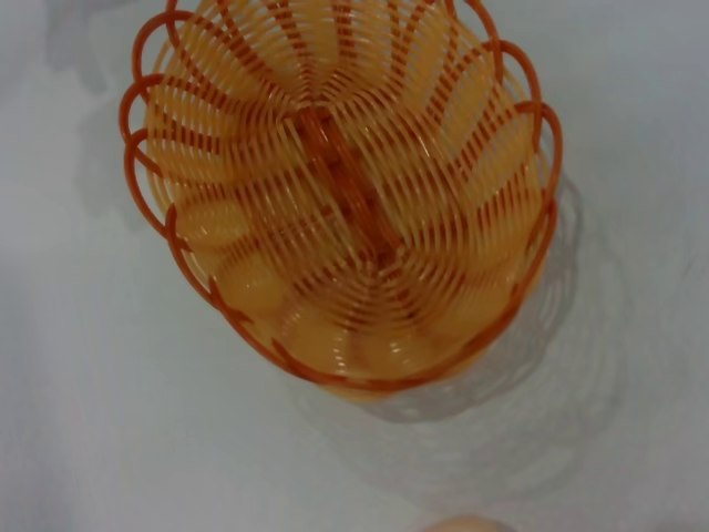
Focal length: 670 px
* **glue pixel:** not in the image
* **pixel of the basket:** (343, 188)
